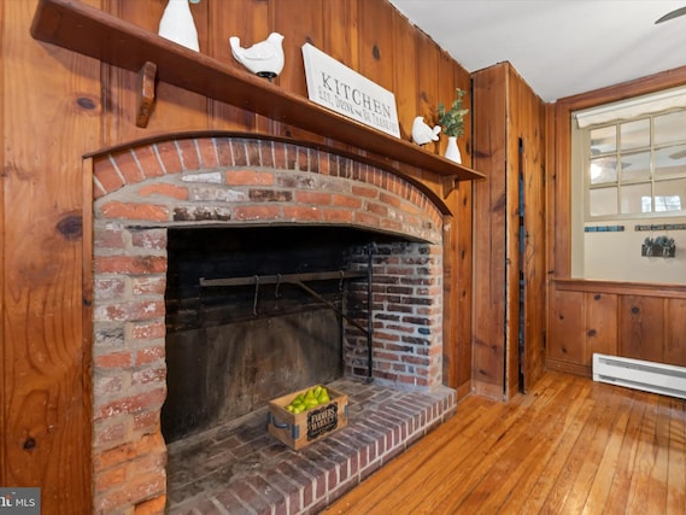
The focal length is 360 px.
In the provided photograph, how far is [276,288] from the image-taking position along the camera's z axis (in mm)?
2009

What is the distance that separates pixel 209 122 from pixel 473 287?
222cm

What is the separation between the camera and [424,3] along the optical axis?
197 centimetres

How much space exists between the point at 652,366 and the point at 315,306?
8.54 ft

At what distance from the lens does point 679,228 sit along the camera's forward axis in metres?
2.87

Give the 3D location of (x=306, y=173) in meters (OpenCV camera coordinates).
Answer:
(-0.15, -0.34, 1.48)

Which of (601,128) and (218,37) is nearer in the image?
(218,37)

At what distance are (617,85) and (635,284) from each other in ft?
5.38

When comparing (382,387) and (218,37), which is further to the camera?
(382,387)

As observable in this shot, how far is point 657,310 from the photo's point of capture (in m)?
2.84

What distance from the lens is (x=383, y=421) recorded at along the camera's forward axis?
196 centimetres

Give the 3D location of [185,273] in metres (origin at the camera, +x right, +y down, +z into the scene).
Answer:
(-0.74, 0.07, 1.70)

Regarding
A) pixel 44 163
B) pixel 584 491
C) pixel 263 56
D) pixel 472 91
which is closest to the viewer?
pixel 44 163

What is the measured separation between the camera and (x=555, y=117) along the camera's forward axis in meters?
3.33

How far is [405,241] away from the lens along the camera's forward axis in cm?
240

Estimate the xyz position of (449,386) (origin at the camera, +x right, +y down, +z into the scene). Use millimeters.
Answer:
(720, 878, 2468)

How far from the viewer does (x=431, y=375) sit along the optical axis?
2342mm

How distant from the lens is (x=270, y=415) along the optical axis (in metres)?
1.80

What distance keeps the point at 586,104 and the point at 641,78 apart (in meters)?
0.38

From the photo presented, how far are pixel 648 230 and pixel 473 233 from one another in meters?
1.59

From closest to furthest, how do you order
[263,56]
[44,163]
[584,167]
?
[44,163] → [263,56] → [584,167]

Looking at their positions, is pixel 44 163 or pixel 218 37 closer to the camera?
pixel 44 163

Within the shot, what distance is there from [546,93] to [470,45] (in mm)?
1230
